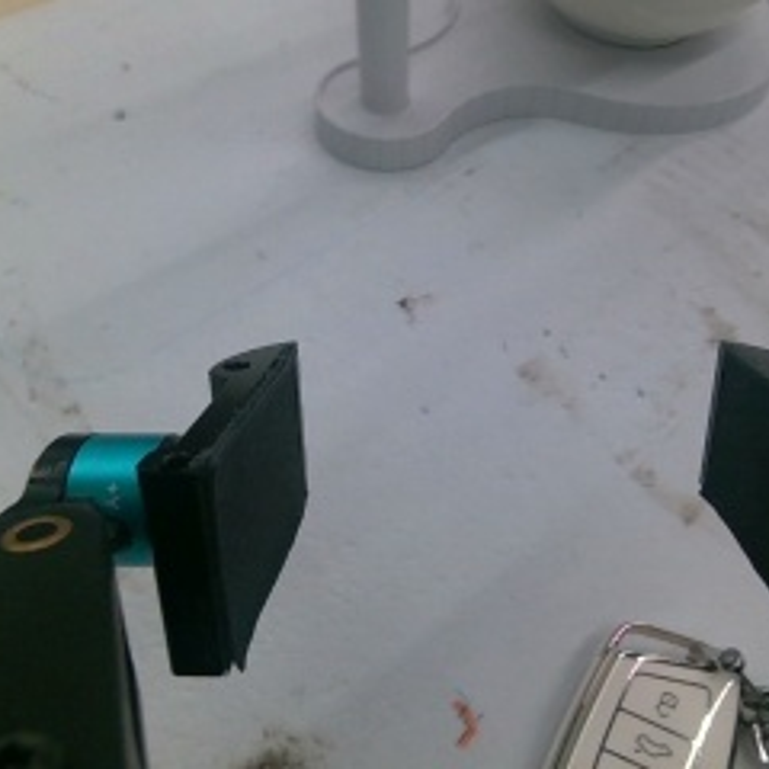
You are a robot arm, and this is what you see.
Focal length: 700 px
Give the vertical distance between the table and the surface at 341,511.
It's 0 mm up.
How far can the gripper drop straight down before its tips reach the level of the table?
The drop is 100 mm.
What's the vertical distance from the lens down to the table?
The camera is at 199 mm.
